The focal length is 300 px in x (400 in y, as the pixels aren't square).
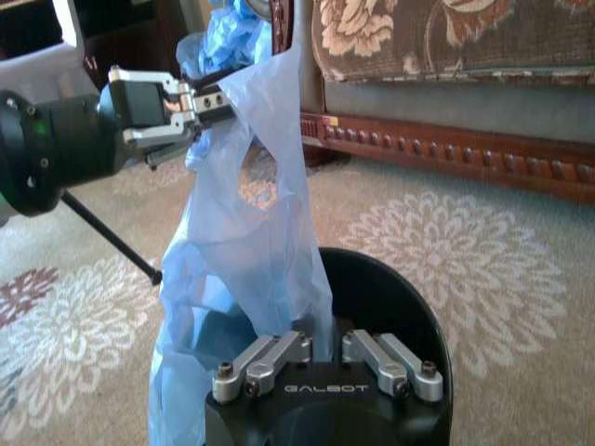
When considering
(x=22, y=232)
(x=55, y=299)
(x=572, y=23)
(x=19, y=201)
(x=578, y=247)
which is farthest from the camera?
(x=22, y=232)

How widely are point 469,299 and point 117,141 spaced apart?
59.5 cm

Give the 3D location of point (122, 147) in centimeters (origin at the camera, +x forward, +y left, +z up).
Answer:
(22.2, 13.2, 4.5)

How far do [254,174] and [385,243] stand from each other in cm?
56.9

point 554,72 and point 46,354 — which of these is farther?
point 46,354

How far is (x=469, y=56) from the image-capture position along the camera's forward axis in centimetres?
53.8

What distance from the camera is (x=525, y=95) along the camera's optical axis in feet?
1.886

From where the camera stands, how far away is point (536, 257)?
609 millimetres

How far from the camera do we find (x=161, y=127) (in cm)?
23.2

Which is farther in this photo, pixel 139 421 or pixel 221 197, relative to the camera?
pixel 139 421

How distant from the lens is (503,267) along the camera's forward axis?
60.9cm

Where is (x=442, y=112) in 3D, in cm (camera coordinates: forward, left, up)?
(69.1, -32.7, 19.9)

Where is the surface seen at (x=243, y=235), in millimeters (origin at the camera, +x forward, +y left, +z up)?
(225, 43, -4)

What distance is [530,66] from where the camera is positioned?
48.6 cm

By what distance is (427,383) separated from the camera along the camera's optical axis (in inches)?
4.56

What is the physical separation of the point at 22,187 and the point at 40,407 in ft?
1.778

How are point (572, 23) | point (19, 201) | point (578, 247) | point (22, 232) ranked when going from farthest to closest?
point (22, 232), point (578, 247), point (572, 23), point (19, 201)

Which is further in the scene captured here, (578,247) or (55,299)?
(55,299)

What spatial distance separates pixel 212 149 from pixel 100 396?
522 millimetres

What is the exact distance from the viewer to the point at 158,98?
230mm

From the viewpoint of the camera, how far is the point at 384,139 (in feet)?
2.636

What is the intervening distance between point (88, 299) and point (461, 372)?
2.788 ft

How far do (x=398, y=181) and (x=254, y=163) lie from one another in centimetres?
55.4
